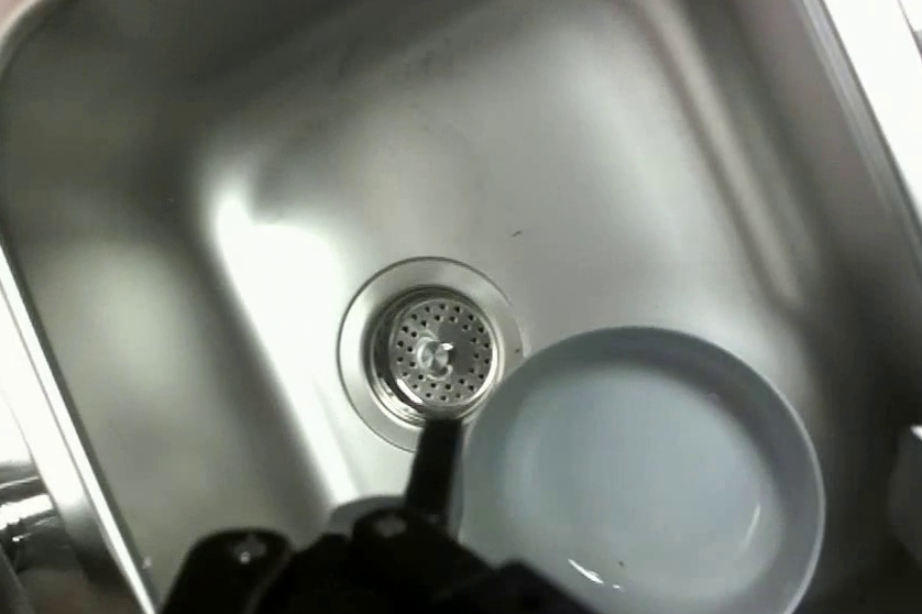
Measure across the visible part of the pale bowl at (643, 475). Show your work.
Real size ≈ 17.8 cm
Opposite edges: (495, 399), (819, 555)
Apparent size = √((819 − 495)² + (555 − 399)²) = 360 px
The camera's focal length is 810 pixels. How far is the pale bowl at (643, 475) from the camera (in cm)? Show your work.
Distance from the camera = focal length × real size ÷ apparent size = 810 × 17.8 ÷ 360 = 40.0 cm
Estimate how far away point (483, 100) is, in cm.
45.2
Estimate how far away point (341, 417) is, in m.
0.489
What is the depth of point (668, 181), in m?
0.433
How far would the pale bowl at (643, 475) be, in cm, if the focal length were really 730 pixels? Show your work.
Distance from the camera = focal length × real size ÷ apparent size = 730 × 17.8 ÷ 360 = 36.1 cm
